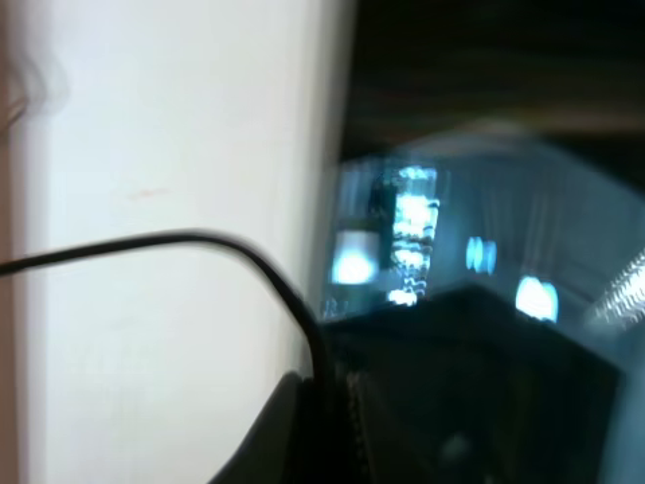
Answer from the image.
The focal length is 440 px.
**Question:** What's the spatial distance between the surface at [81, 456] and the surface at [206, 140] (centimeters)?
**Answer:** 48.8 centimeters

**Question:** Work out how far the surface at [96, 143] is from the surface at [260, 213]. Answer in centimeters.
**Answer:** 22.7 centimeters

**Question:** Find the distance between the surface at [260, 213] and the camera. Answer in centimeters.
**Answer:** 55.1 centimeters

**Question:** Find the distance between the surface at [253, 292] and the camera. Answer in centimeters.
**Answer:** 56.9 centimeters

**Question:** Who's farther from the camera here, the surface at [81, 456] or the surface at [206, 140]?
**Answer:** The surface at [81, 456]

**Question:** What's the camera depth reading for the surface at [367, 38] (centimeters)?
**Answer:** 61.5 centimeters

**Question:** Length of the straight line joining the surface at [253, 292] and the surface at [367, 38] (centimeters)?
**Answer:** 38.8 centimeters

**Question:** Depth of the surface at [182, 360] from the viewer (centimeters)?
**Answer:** 59.2 centimeters

